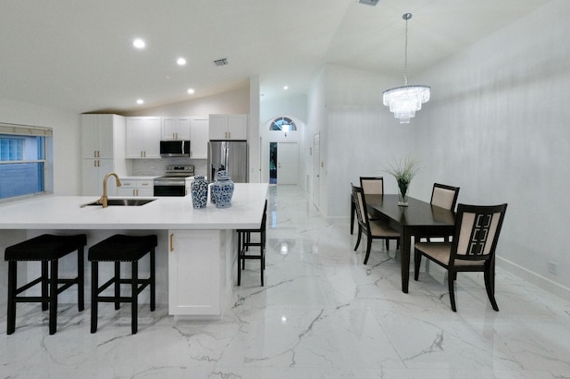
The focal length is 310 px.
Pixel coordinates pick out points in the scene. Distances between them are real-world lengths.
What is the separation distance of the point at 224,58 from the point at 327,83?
215 cm

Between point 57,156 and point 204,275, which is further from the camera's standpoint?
point 57,156

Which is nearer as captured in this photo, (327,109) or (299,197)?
(327,109)

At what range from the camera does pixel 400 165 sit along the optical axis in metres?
6.03

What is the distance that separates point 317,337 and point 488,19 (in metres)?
3.88

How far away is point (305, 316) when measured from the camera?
2.50 metres

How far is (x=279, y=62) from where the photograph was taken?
5875mm

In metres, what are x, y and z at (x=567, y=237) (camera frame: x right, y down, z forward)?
(2.61, 0.44, 2.89)

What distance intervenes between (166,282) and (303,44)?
4.26 m

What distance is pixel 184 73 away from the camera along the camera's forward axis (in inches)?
203

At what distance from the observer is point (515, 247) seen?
349 cm

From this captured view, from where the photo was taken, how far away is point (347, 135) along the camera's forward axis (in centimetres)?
605

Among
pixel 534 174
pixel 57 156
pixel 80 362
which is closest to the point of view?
pixel 80 362

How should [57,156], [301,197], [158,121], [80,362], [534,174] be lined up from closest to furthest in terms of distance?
[80,362] → [534,174] → [57,156] → [158,121] → [301,197]

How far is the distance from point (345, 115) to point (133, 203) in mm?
4261

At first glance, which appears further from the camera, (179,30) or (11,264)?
(179,30)

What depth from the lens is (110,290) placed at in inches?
104

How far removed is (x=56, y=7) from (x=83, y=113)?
12.4 feet

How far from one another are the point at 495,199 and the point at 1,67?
597 centimetres

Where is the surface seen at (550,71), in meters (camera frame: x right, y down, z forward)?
(2.58, -1.15, 3.04)

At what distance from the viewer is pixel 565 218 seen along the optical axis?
2905mm

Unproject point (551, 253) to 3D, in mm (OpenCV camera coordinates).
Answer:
(2594, 627, 3052)

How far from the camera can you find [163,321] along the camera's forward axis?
237 centimetres
